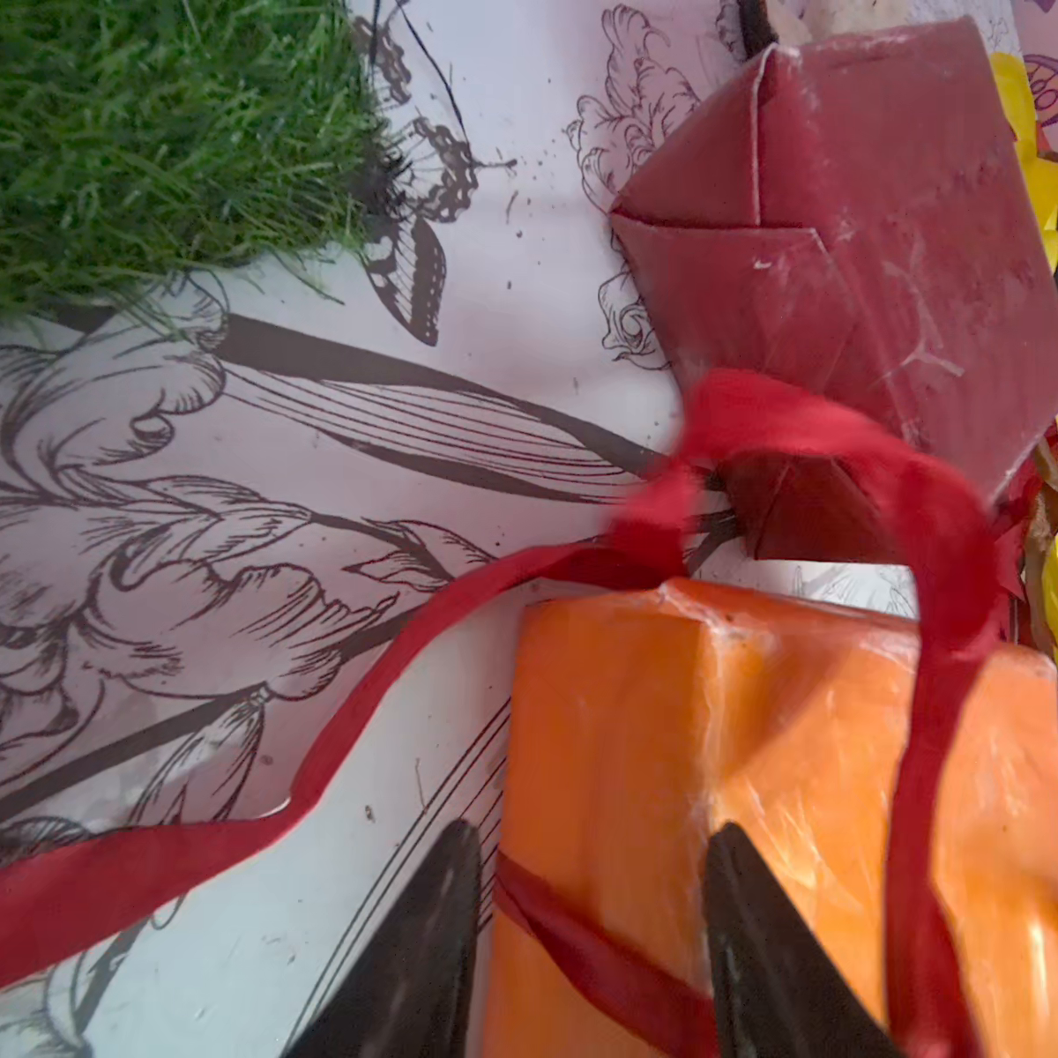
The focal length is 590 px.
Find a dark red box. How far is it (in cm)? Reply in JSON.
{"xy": [829, 229], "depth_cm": 15.2}
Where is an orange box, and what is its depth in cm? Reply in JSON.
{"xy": [705, 703], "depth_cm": 10.1}
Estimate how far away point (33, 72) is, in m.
0.111
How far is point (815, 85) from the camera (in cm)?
14.8
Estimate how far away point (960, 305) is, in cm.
17.9
